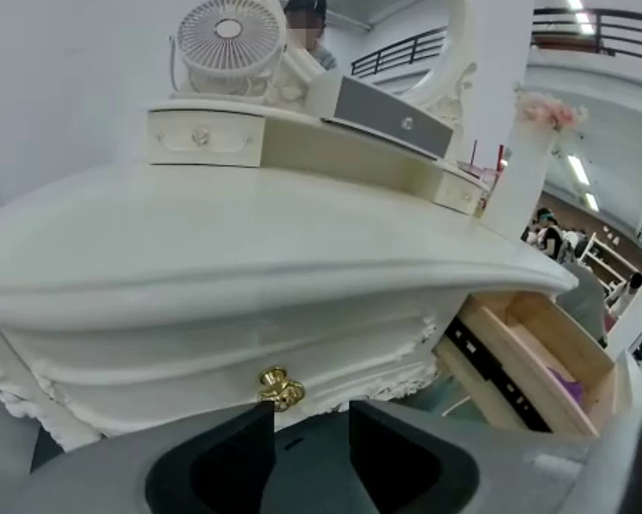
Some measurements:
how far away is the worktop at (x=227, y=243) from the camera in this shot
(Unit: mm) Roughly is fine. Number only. 92
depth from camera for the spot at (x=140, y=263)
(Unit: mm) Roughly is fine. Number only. 68
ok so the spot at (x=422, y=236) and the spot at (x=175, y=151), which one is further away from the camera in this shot spot at (x=175, y=151)
